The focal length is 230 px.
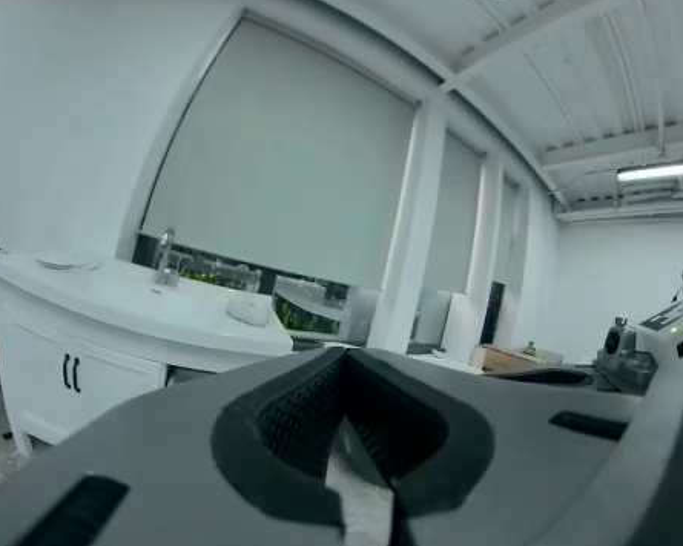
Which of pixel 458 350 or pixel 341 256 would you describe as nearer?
pixel 341 256

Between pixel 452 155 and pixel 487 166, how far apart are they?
56.1 cm

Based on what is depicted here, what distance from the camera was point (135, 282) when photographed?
0.78m

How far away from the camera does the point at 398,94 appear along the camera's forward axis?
1515 millimetres

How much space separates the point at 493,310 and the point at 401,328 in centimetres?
181.1

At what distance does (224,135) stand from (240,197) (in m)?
0.37

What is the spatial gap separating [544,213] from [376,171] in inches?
114.55

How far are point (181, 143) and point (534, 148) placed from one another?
3507 millimetres

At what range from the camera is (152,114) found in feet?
2.45

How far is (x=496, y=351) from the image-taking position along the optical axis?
1.65 metres

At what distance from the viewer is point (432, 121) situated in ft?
5.01

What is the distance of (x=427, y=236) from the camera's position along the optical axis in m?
1.60

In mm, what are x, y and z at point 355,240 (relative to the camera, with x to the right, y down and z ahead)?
(92, -218, 1520)

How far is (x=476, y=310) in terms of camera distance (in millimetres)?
2045

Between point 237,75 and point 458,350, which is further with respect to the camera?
point 458,350

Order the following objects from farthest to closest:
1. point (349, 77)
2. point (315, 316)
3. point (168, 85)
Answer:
1. point (315, 316)
2. point (349, 77)
3. point (168, 85)

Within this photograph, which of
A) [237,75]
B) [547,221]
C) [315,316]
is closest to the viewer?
[237,75]

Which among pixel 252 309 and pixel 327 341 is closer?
pixel 252 309

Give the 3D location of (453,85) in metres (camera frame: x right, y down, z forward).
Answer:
(0.946, -1.524, 1.412)

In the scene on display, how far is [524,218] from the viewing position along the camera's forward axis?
243.8 centimetres

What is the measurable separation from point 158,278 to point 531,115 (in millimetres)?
3255

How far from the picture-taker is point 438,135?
5.141ft

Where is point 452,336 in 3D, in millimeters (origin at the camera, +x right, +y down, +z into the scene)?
(1108, 668, 2217)
